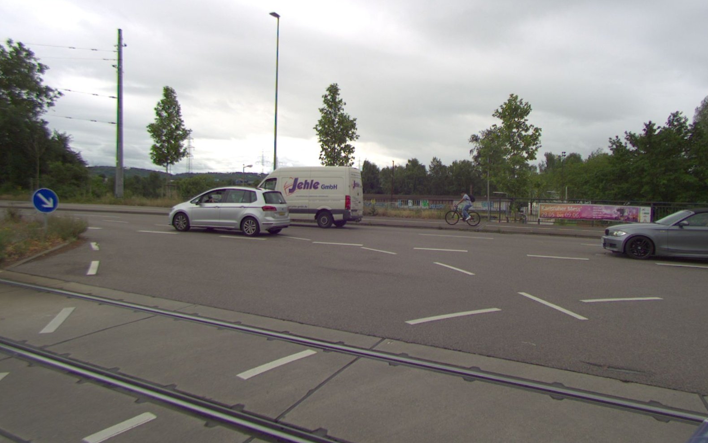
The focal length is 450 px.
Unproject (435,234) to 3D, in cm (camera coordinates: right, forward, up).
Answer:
(316, 1725, -47)

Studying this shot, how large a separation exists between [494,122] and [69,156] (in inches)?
1475

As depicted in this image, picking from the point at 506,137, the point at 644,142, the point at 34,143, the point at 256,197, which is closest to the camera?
the point at 256,197

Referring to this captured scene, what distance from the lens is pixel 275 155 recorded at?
28516 millimetres

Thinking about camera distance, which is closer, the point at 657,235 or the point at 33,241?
the point at 33,241

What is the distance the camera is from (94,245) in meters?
10.4

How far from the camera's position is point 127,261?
8732 mm

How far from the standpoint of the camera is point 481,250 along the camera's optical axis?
11.9 m

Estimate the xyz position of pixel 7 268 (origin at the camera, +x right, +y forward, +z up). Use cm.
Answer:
(-590, 773, -76)

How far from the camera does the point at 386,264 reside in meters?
9.19

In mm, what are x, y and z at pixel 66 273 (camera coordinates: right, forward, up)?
(-4646, 7323, -810)

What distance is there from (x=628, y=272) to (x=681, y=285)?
4.16 ft

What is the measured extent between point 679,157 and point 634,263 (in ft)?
127

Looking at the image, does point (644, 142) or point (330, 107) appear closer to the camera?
point (330, 107)

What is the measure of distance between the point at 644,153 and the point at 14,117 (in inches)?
2159

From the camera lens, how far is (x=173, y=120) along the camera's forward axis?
3119cm

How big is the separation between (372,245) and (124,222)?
35.6 ft

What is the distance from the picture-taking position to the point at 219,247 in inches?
440

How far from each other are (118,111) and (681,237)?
34141mm

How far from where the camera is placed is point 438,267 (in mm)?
9057

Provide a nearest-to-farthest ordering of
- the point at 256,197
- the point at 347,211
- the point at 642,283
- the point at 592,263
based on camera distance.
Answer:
the point at 642,283, the point at 592,263, the point at 256,197, the point at 347,211

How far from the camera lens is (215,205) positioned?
14739 mm

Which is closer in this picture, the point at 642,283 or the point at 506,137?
the point at 642,283
